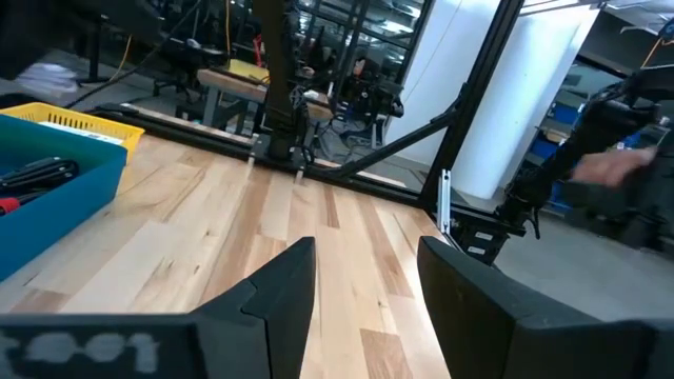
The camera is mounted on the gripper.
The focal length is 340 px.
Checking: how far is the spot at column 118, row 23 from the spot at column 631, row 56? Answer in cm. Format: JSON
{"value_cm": 608.5}

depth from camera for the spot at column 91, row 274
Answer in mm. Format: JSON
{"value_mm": 315}

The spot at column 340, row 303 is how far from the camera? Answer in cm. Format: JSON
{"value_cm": 39.4}

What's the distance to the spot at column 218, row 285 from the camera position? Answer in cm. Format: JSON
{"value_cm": 35.6}

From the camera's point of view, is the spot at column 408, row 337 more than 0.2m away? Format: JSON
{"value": true}

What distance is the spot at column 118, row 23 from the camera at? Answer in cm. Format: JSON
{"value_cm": 24.2}

